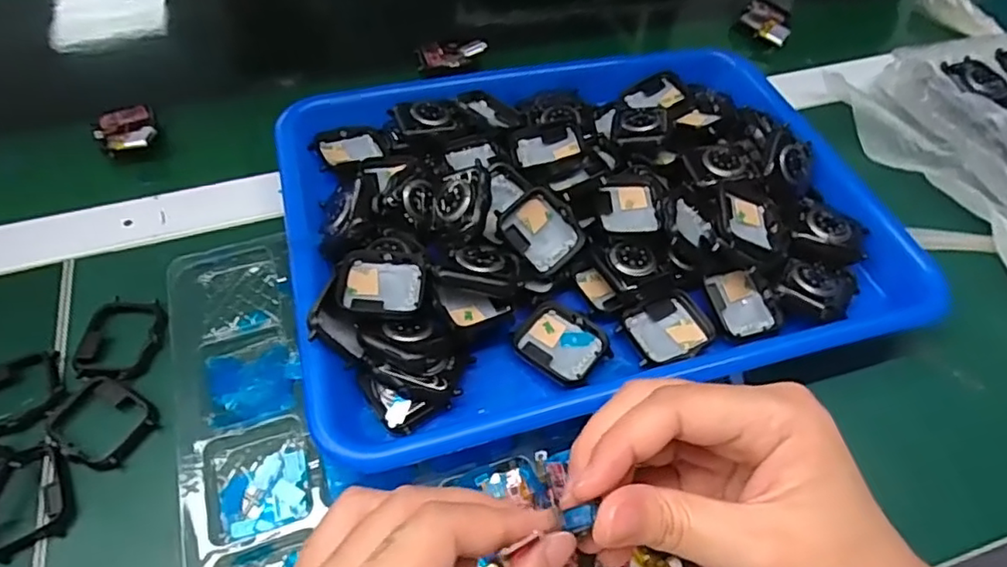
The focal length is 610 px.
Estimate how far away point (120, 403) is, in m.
0.291
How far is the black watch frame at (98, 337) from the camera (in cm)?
32.0
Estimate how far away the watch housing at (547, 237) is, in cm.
32.9
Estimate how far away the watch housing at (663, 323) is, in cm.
31.5
